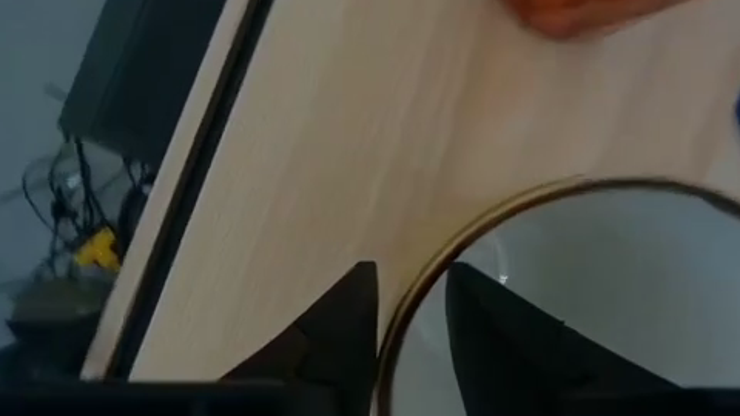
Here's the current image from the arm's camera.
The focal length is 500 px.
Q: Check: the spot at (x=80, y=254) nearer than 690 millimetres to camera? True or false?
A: false
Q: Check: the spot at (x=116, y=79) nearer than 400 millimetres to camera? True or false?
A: false
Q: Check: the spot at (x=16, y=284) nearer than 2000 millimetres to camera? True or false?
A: true
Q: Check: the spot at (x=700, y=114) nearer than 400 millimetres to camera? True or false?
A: true
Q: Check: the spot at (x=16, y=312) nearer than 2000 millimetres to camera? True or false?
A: true
